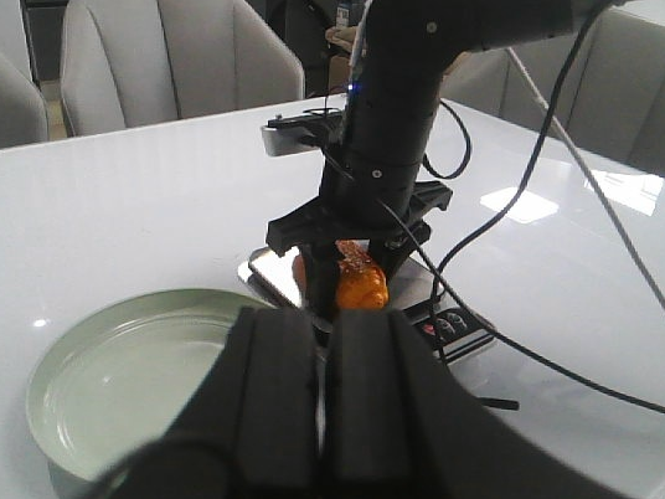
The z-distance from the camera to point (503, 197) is 79.3 cm.
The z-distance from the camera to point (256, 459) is 7.4 cm.
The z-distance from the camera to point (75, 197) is 73.0 cm.
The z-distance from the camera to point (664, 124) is 106.2 cm.
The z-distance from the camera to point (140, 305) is 51.2 cm.
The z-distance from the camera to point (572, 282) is 62.6 cm.
